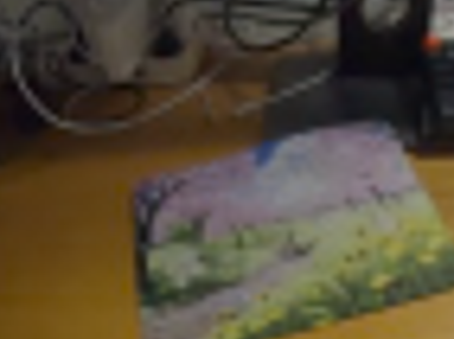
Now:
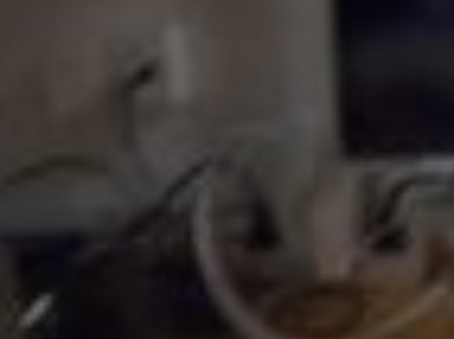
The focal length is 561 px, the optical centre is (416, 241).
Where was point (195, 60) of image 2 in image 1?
out of view
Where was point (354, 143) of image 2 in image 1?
out of view
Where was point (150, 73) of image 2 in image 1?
out of view
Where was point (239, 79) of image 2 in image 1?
out of view
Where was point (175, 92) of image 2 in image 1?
out of view
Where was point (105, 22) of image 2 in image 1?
out of view
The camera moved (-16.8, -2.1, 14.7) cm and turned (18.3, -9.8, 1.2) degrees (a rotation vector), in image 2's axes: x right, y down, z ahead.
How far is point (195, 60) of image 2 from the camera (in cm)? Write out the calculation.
Match in image 1: out of view, so can't triangulate
Depth ≈ 55.2 cm
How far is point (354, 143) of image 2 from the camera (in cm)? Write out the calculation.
Match in image 1: out of view, so can't triangulate
Depth ≈ 34.0 cm
